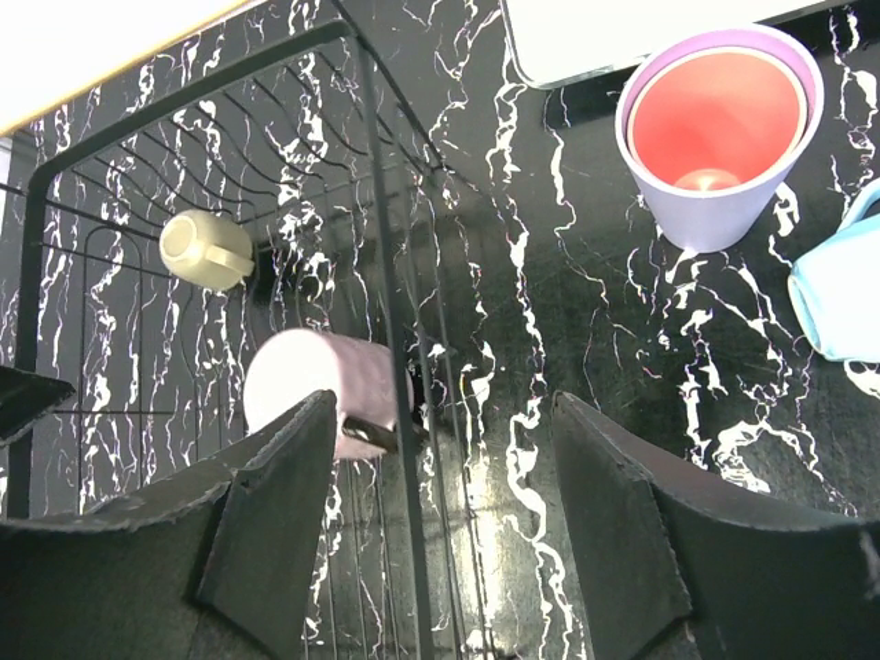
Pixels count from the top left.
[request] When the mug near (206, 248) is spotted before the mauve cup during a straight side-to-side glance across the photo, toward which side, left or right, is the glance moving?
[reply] right
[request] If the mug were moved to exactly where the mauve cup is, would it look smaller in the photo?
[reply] no
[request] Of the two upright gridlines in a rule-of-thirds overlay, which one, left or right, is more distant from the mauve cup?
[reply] left
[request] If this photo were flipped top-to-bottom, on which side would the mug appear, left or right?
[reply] left
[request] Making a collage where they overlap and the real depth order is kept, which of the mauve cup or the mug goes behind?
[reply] the mug
